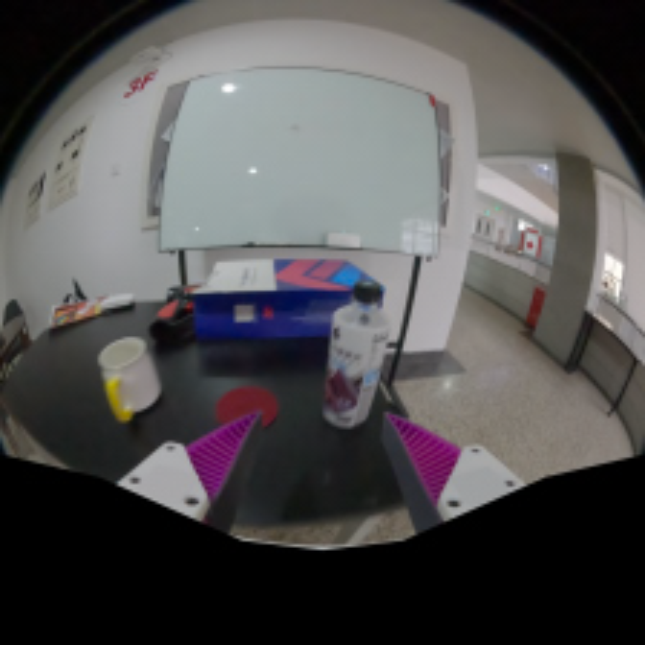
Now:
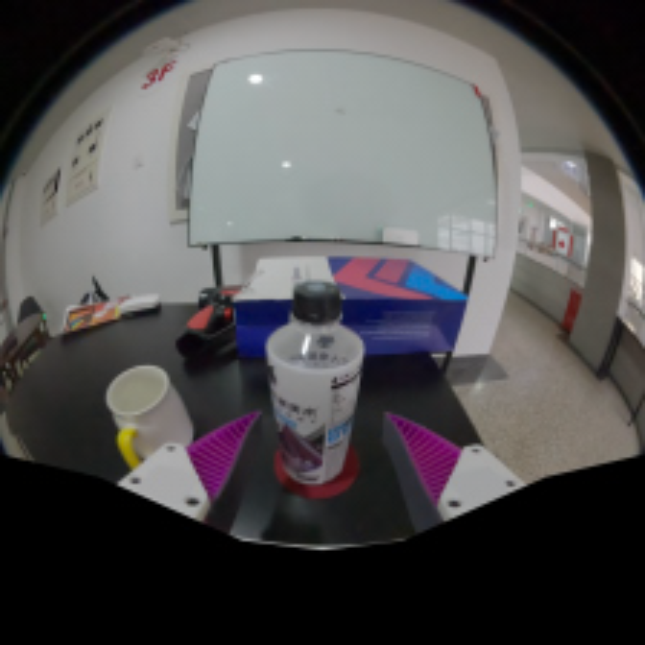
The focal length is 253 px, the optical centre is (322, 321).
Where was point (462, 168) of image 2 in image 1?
[407, 175]
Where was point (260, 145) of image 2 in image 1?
[222, 160]
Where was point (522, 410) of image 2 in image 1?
[481, 402]
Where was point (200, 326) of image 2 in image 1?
[167, 316]
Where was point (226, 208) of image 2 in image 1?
[191, 217]
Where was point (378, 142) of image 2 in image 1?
[327, 155]
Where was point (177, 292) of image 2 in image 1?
[146, 294]
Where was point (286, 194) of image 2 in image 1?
[243, 204]
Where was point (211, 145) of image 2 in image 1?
[180, 159]
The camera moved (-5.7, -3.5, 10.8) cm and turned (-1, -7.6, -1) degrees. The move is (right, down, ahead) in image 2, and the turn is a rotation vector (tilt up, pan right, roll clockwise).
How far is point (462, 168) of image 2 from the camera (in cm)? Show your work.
Match in image 1: (407, 175)
Lens distortion: too large to triangulate
Depth: about 73.8 cm
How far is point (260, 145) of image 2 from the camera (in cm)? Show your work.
Match in image 1: (222, 160)
Lens distortion: too large to triangulate
Depth: about 70.2 cm
